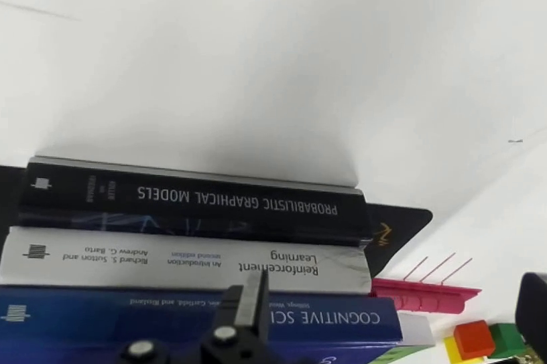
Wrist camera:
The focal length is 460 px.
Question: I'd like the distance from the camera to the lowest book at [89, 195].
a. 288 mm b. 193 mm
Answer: a

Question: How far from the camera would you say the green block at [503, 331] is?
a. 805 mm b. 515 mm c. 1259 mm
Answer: a

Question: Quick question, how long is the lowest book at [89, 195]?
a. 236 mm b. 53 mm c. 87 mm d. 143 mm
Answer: a

